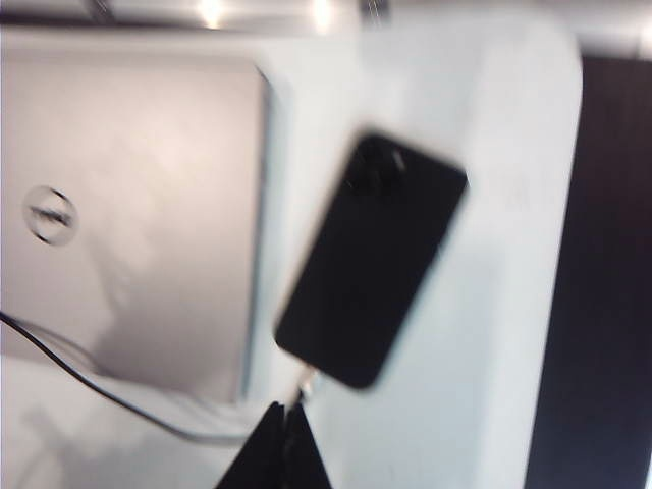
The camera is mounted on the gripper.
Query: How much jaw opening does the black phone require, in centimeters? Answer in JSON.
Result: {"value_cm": 7.3}
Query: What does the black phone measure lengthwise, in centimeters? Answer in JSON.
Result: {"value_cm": 16.0}
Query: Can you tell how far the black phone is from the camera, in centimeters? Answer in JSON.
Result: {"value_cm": 29.6}
